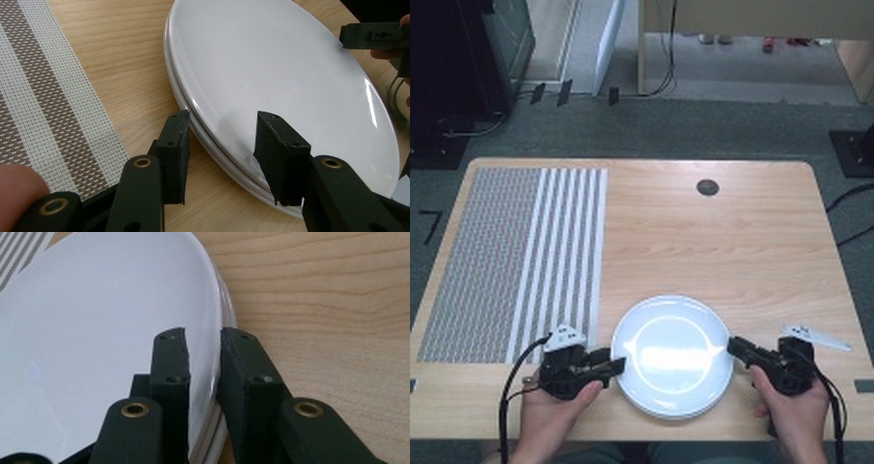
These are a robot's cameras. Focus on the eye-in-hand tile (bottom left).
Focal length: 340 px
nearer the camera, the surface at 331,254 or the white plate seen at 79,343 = The surface at 331,254
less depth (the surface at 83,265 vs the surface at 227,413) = The surface at 227,413
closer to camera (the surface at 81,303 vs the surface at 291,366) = The surface at 291,366
